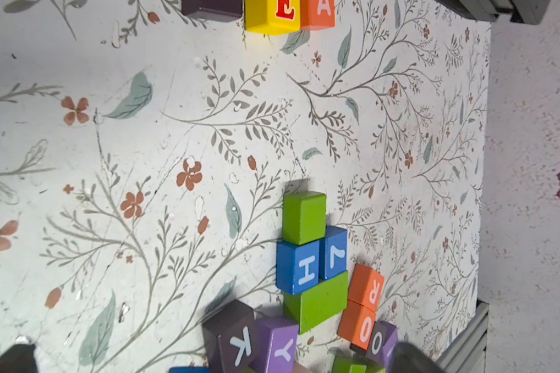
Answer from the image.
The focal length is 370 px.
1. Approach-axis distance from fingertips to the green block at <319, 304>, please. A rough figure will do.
approx. 13 cm
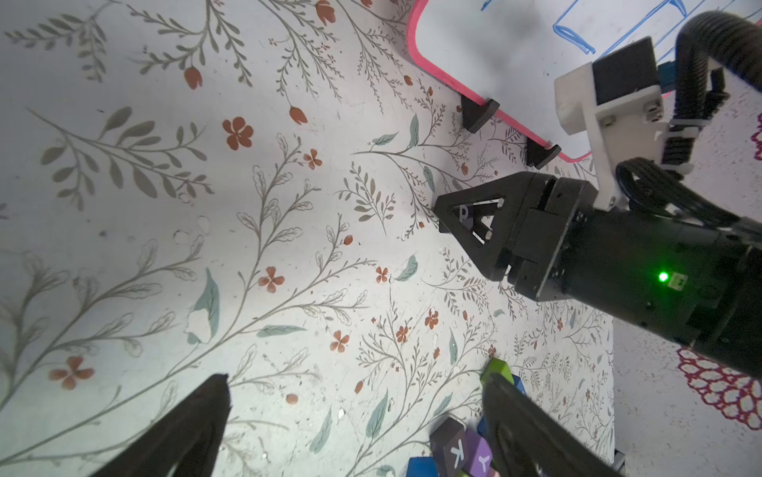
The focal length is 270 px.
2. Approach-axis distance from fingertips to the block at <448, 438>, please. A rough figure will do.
approx. 7 cm
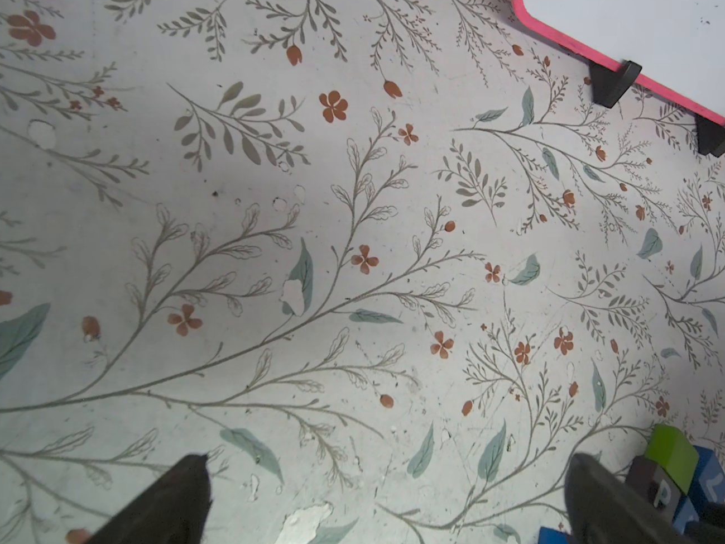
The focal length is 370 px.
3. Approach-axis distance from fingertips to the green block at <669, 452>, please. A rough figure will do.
approx. 11 cm
